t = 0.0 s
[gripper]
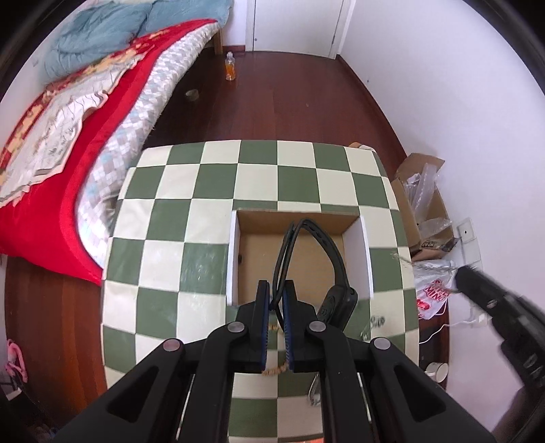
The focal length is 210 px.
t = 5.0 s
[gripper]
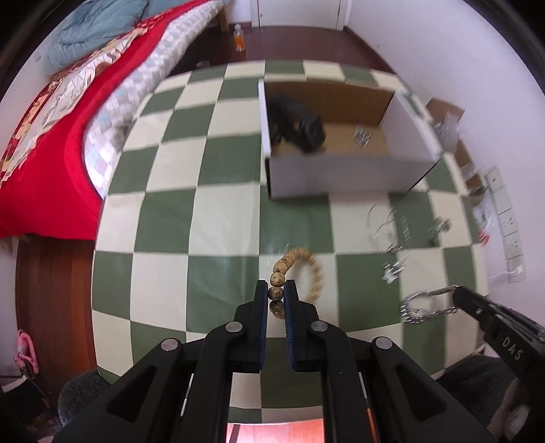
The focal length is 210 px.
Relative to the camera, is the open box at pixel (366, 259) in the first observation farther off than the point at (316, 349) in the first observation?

yes

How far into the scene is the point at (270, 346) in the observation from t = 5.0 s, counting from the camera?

Its depth is about 17.6 centimeters.

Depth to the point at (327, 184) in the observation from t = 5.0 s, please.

The point at (327, 184) in the observation from t = 5.0 s sits about 20.1 centimeters away.

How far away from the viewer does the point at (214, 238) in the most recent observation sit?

20.9 centimeters, roughly.

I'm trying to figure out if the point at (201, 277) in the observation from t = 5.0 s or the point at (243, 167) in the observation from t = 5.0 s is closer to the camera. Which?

The point at (201, 277) in the observation from t = 5.0 s is in front.

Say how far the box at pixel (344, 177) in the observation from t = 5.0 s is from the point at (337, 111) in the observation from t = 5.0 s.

approx 11.3 centimeters

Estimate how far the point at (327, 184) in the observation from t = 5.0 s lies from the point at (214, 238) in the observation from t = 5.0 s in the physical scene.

Just about 12.7 centimeters.

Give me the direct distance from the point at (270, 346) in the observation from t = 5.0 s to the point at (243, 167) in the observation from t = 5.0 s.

19.5 centimeters or so.

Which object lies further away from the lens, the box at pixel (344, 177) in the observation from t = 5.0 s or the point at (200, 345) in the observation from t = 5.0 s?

My answer is the box at pixel (344, 177) in the observation from t = 5.0 s.

